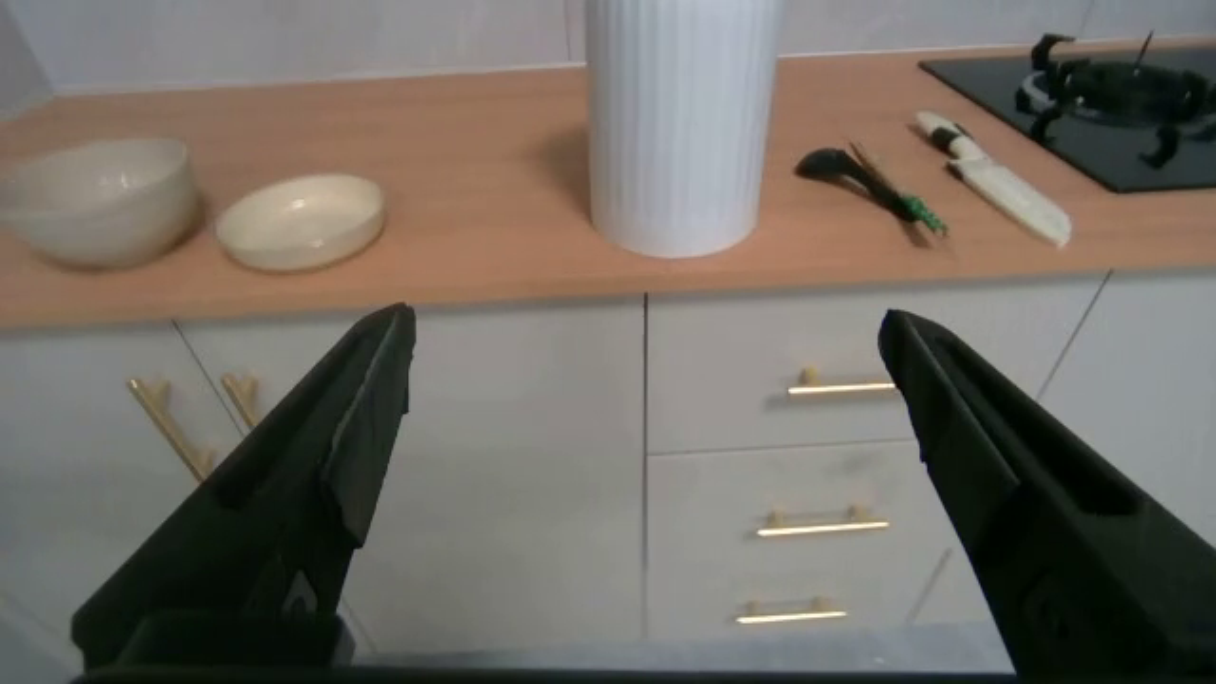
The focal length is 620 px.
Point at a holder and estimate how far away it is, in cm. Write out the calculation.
Pixel: (679, 124)
Opposite edges: (589, 129), (768, 129)
Span in the image = 768 - 589 = 179 px
Physical span ≈ 12.6 cm
Distance = focal length * physical span / span in the image = 620 * 12.6 / 179 = 43.6 cm
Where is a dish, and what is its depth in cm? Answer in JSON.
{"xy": [301, 219], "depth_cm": 52.5}
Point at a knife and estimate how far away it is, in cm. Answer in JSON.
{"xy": [988, 177], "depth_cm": 53.9}
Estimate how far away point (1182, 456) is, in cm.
65.1
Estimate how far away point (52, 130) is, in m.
0.759
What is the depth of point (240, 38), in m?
0.840
